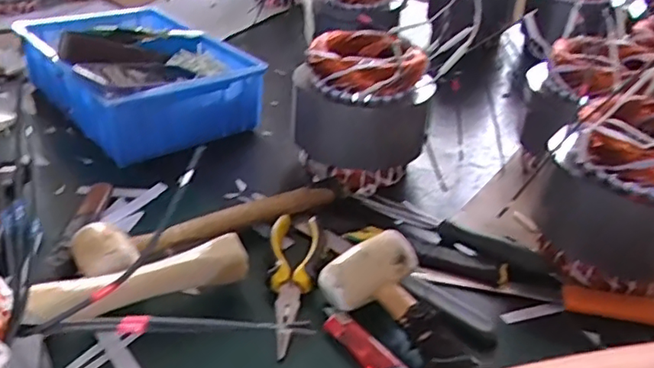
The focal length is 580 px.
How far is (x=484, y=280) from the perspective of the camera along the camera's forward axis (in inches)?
19.98

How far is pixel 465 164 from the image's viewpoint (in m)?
0.699

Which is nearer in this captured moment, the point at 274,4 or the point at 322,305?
the point at 322,305

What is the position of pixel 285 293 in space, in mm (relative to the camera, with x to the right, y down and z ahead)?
(-34, 89, 465)

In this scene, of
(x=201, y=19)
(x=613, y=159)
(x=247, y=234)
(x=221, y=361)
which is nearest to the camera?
(x=221, y=361)

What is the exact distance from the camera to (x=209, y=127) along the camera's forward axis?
0.693m

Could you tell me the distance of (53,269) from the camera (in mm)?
469

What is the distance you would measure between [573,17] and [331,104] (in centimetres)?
31.8

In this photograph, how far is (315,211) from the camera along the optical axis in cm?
57.8

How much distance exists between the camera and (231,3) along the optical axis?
1.217 metres

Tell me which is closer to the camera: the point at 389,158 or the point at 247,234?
the point at 247,234

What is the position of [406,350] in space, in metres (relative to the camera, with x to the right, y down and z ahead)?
(0.059, 0.123, 0.423)

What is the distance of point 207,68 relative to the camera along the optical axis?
0.743 meters

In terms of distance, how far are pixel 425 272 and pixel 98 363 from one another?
277 millimetres

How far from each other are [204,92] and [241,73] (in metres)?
0.059

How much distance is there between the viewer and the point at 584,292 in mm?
497

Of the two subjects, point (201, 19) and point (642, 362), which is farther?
point (201, 19)

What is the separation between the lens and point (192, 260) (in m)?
0.446

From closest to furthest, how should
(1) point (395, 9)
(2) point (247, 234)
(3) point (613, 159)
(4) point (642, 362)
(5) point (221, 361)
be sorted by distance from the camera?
(4) point (642, 362) < (5) point (221, 361) < (3) point (613, 159) < (2) point (247, 234) < (1) point (395, 9)

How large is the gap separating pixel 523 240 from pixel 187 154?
1.258ft

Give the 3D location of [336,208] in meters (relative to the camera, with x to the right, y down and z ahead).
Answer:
(0.010, 0.026, 0.593)

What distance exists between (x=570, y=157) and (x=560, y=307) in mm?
132

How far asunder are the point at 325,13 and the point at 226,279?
1.988 feet
